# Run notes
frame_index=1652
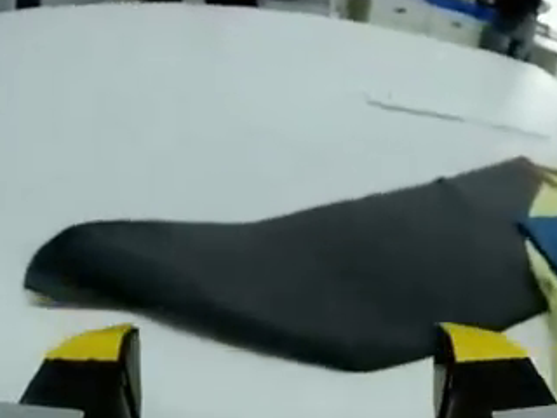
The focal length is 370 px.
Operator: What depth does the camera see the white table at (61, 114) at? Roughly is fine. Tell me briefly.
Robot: It's about 34 centimeters away.
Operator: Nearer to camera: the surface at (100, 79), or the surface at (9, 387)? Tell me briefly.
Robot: Closer: the surface at (9, 387)
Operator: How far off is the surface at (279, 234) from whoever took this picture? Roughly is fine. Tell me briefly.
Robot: 23 centimeters.
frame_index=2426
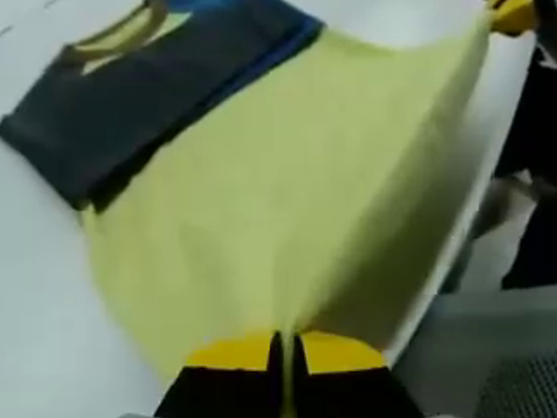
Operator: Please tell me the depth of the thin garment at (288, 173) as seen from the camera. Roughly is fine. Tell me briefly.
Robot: Somewhere near 28 centimeters.
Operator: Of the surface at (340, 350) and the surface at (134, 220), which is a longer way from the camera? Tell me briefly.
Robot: The surface at (134, 220) is the farther one.
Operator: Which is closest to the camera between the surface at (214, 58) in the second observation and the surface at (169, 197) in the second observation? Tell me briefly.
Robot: The closer one is the surface at (169, 197) in the second observation.
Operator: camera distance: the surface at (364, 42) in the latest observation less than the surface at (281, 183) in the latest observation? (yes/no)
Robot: No.
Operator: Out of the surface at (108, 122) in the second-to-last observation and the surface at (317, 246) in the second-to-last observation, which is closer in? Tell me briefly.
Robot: The surface at (317, 246) in the second-to-last observation.
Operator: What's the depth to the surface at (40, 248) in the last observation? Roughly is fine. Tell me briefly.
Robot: It's 24 centimeters away.
